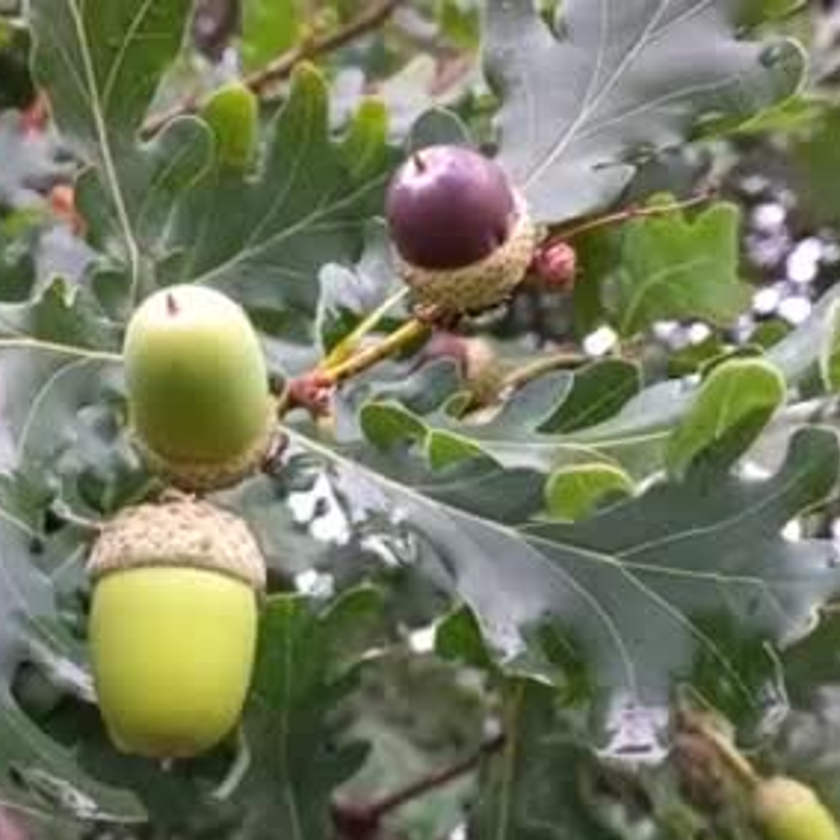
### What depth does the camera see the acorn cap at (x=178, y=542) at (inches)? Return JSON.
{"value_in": 14.6}

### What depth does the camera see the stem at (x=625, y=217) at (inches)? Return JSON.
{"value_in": 15.5}

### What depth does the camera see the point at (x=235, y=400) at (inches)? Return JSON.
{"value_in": 14.0}

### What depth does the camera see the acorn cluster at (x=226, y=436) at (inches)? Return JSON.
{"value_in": 14.2}

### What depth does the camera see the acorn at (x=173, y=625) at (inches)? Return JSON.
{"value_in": 14.4}

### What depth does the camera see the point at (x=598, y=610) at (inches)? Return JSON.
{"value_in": 14.9}

